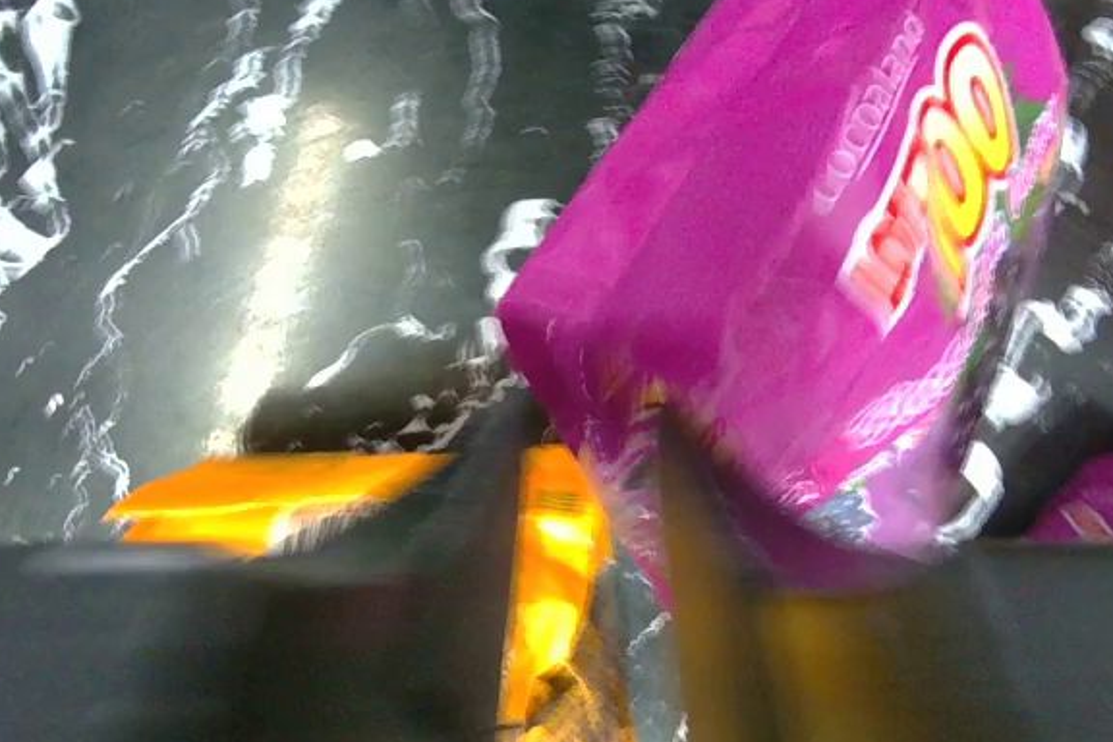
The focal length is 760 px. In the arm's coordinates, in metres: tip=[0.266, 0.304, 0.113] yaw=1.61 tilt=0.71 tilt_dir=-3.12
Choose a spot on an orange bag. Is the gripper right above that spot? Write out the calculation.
Orange bag: at (281, 493)
Where the gripper would land: (586, 416)
Error right in the image ≈ -0.082 m
Error up in the image ≈ -0.035 m
Image right, in the arm's axes = (cos(yaw), sin(yaw)) = (cos(1.61), sin(1.61)) = (-0.039, 0.999)
Image up, in the arm's axes = (-sin(yaw), cos(yaw)) = (-0.999, -0.039)
Move = error right * image right + error up * image up = -0.082 * (-0.039, 0.999) + (-0.035) * (-0.999, -0.039) = (0.038, -0.081) m
Goal = tip + move = (0.266, 0.304) + (0.038, -0.081) = (0.304, 0.223) m
Length of the move = sqrt(0.038^2 + (-0.081)^2) = 0.089 m
Lined up (within 0.02 m)? 0.089 >= 0.02, so no
